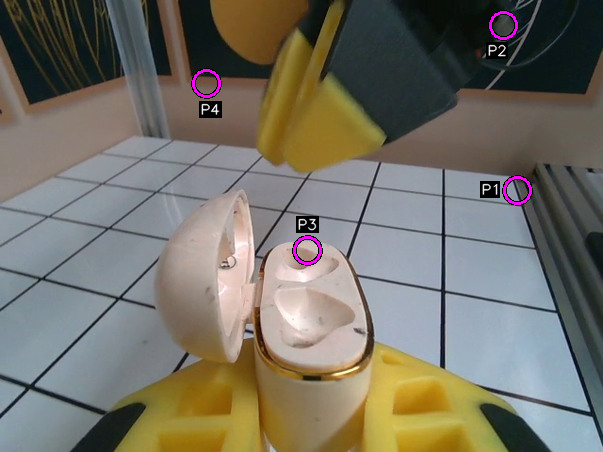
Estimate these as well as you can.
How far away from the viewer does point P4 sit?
Maybe 714 mm.
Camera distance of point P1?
Somewhere near 526 mm.
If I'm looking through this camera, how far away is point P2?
Somewhere near 140 mm.
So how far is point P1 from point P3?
533 mm
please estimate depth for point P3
Looks like 96 mm.
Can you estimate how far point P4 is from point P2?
It's about 660 mm.
